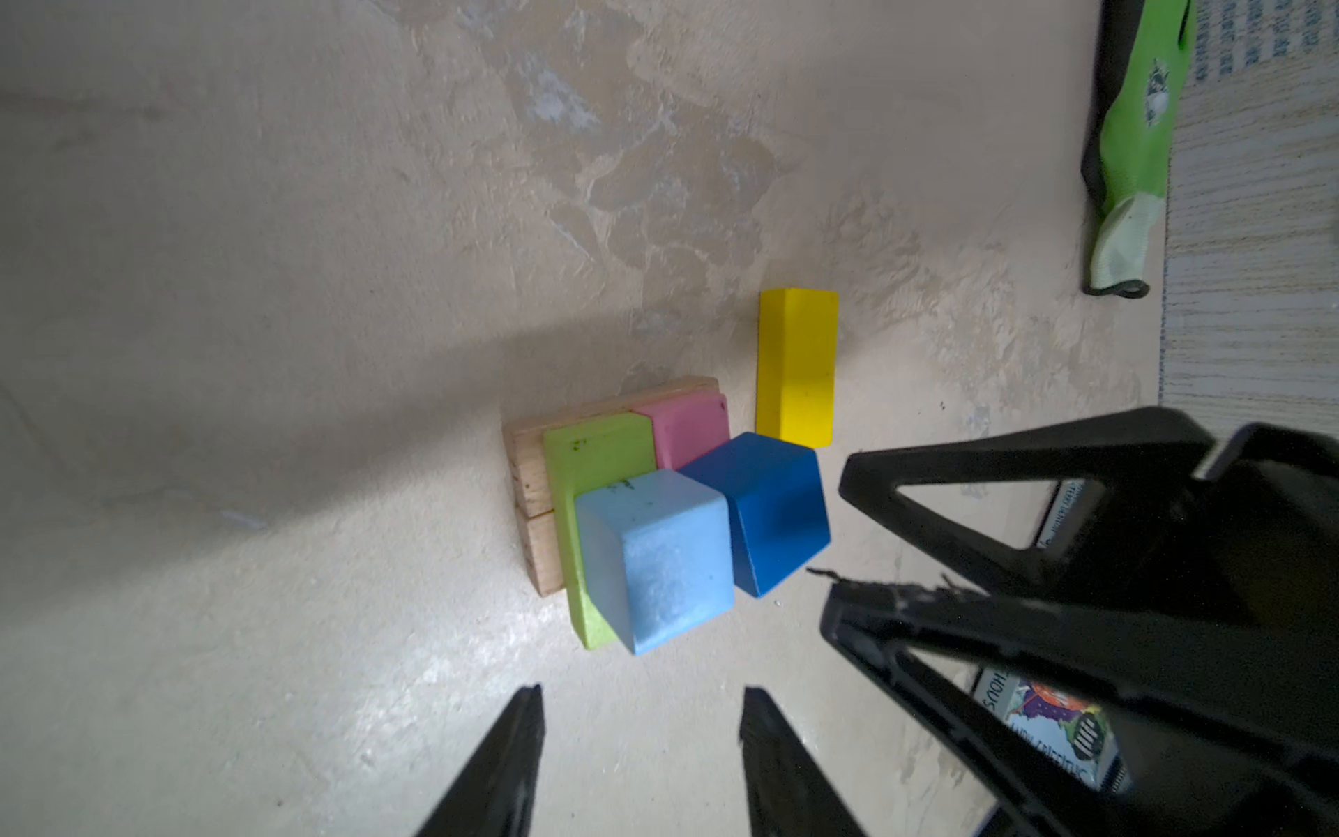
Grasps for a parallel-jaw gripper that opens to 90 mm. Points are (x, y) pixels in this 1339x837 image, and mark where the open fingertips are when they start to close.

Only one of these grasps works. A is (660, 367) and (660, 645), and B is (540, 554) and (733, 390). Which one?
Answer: A

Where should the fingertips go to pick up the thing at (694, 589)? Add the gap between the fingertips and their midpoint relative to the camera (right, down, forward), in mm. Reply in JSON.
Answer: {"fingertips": [[546, 605], [769, 427]], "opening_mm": 89, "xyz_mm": [8, 29, 144]}

